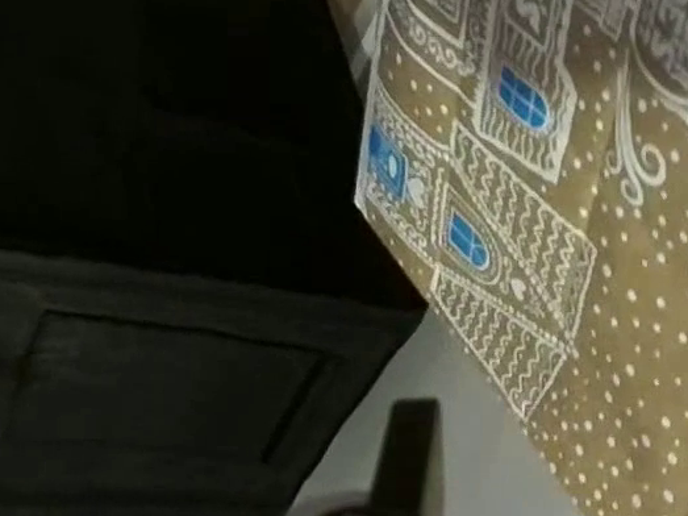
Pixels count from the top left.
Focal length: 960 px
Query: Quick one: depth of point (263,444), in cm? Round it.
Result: 130 centimeters
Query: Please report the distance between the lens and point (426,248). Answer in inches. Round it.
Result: 17 inches
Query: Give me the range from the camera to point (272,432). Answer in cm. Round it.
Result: 129 centimeters
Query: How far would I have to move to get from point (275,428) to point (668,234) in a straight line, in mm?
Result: 1037 millimeters
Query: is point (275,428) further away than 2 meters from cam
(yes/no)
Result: no
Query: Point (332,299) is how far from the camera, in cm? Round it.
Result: 110 centimeters
